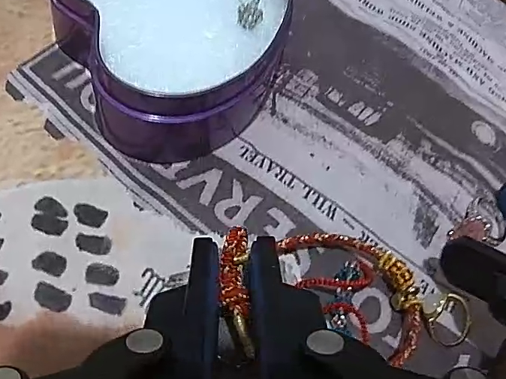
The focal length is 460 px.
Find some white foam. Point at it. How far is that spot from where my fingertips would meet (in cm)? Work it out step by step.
Where the fingertips would meet: pixel (236, 256), depth ≈ 13.1 cm
White foam: pixel (170, 33), depth ≈ 16.7 cm
Ahead = object depth - fingertip depth = 16.7 - 13.1 = 3.6 cm
Right of the fingertips ≈ -2.4 cm
Down from the fingertips ≈ -7.3 cm
Straight-line distance = √(ahead² + right² + down²) = √(3.6² + (-2.4)² + (-7.3)²) = 8.5 cm
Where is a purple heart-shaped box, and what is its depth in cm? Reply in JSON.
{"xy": [162, 128], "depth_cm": 14.5}
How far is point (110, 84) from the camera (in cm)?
13.8
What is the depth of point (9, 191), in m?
0.14
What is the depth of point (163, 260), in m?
0.14
